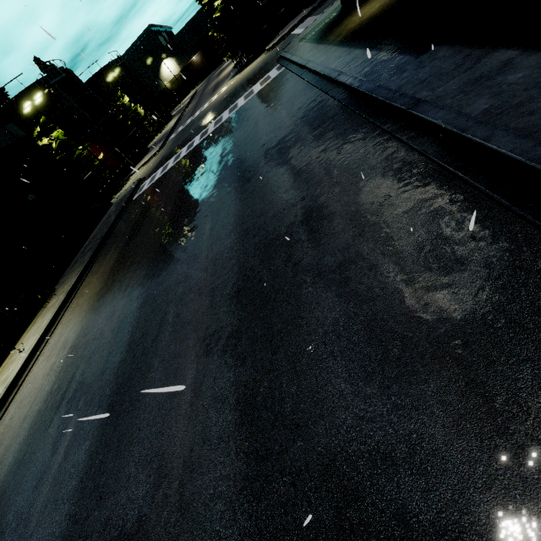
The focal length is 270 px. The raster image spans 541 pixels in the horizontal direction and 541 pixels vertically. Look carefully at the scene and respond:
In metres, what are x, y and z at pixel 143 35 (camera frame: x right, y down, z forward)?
(-31.72, -58.69, 67.44)

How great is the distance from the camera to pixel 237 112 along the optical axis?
17.2 meters

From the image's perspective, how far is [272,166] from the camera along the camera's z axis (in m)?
8.44

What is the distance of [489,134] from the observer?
3730 mm

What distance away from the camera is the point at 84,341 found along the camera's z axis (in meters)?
8.98

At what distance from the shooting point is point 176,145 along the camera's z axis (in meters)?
25.6

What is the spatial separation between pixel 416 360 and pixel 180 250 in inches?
300

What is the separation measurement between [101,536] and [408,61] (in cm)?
1103

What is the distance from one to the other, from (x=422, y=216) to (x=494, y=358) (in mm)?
2159

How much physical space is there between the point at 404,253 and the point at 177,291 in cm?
556

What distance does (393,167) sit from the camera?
196 inches

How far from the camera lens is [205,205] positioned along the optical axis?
10000mm

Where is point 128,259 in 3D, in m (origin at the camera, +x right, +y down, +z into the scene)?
(-6.23, -0.46, 11.84)

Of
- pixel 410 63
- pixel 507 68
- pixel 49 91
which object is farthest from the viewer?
pixel 49 91

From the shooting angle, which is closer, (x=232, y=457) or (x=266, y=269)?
(x=232, y=457)

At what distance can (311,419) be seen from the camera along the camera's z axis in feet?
10.3

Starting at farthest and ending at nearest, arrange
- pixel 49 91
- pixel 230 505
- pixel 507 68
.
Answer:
pixel 49 91, pixel 507 68, pixel 230 505

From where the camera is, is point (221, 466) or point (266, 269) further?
point (266, 269)

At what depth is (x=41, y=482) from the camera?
5.61 meters

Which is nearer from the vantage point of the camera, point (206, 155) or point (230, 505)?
point (230, 505)

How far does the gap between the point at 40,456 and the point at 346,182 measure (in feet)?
30.2

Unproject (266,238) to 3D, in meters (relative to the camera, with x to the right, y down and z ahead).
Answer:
(-0.09, -0.72, 6.11)

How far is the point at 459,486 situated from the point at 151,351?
5.79 m
